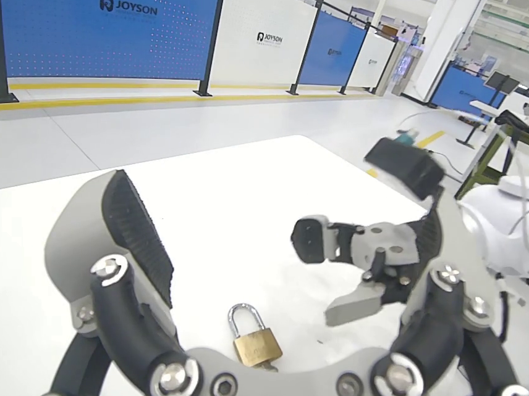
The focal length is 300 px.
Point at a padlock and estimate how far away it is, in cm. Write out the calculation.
Location: (256, 348)
Edges: (234, 346), (268, 328)
Size in pixels = √((268 - 234)² + (346 - 328)²) = 38 px
Real size ≈ 4.1 cm
Depth = focal length · real size / size in pixels = 300 · 4.1 / 38 = 32.4 cm
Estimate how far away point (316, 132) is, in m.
2.847
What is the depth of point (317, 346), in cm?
35.2
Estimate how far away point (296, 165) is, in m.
0.741
